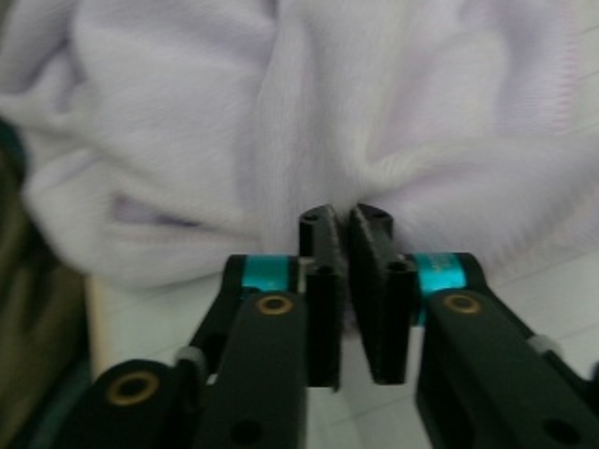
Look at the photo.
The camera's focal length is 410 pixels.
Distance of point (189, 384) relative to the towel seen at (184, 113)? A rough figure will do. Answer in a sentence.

The distance from the towel seen at (184, 113) to point (189, 384) is 107 millimetres.

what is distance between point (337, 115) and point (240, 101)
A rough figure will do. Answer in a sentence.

The vector from point (337, 115) to point (240, 101) has a length of 45 millimetres.

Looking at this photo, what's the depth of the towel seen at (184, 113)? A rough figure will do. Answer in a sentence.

Measured from the camera, the towel seen at (184, 113) is 143 millimetres away.

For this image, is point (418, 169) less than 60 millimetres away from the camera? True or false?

False.

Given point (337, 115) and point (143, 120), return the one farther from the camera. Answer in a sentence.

Measured from the camera, the farther of point (337, 115) and point (143, 120) is point (143, 120).

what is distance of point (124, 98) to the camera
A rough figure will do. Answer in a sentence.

The z-distance from the camera to point (124, 98) is 141 millimetres.

